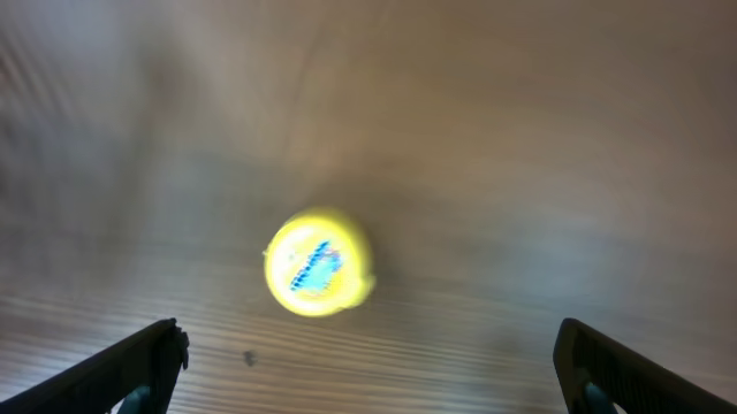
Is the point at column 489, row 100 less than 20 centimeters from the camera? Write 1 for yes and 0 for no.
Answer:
0
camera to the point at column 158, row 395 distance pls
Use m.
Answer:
0.086 meters
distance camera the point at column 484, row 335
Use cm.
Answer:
34.4 centimeters
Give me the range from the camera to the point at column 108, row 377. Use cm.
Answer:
7.0 centimeters
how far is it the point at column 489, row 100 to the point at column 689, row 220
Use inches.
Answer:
9.9 inches
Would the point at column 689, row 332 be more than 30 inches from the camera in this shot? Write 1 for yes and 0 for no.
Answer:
0
